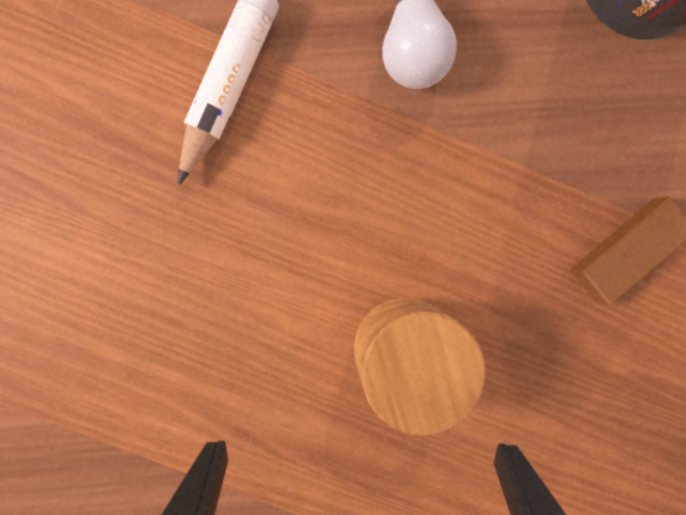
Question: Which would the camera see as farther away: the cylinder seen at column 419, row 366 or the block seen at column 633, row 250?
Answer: The block is further away.

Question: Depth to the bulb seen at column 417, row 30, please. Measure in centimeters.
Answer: The depth is 19.2 cm.

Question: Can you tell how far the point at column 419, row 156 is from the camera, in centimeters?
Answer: It's roughly 22.7 cm from the lens.

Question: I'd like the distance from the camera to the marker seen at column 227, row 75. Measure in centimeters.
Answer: 20.3 cm from the camera.

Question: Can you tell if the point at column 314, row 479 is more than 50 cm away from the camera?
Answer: no

